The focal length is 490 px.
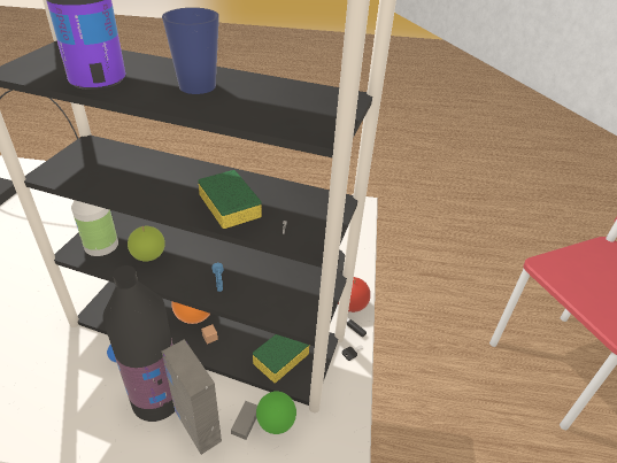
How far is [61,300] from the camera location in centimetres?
91.4

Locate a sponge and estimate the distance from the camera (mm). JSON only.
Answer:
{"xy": [230, 199], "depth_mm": 687}

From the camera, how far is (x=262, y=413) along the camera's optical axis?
793mm

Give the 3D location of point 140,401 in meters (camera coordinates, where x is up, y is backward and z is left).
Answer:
(-0.275, -0.788, 0.272)

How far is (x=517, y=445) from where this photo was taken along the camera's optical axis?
1.736 meters

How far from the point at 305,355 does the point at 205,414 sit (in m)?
0.248

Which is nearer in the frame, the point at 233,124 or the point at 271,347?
the point at 233,124

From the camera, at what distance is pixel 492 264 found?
2.429m

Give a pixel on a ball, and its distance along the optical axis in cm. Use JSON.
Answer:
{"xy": [276, 413], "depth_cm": 78.6}

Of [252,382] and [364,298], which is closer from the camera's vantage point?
[252,382]

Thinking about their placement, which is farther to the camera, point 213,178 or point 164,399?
point 164,399

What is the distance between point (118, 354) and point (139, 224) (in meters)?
0.302

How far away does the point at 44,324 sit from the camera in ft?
3.170

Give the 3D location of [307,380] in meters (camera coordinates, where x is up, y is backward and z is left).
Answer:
(-0.270, -0.893, 0.003)

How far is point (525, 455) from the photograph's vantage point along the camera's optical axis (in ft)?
5.609

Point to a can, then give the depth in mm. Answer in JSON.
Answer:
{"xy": [86, 36], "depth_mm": 575}

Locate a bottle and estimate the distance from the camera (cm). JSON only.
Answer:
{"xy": [94, 229], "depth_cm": 82.9}

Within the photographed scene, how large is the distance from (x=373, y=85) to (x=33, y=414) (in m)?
0.769

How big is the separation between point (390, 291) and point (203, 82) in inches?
70.00

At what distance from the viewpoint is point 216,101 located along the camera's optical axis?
2.002 feet

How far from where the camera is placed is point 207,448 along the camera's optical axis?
2.595ft
